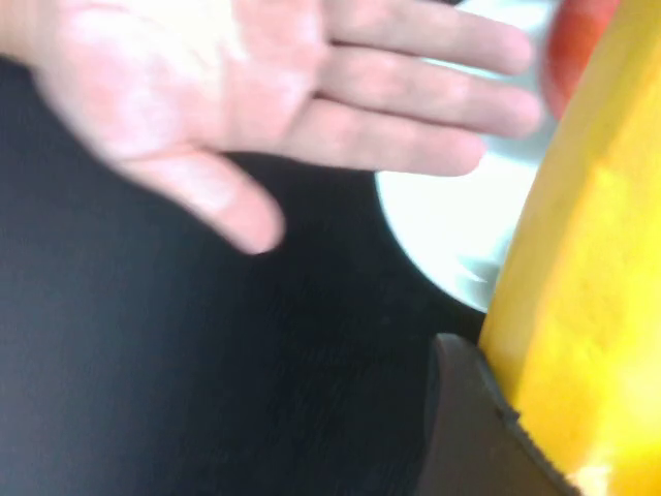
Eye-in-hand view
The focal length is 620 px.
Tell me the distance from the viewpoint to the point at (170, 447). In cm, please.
41.9 centimetres

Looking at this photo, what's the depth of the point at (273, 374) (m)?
0.395 metres

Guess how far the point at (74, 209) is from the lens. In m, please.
0.424 metres

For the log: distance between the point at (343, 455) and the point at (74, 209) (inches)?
9.4 inches

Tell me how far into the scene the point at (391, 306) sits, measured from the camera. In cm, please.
37.2 centimetres

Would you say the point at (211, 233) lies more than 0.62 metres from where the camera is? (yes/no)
no

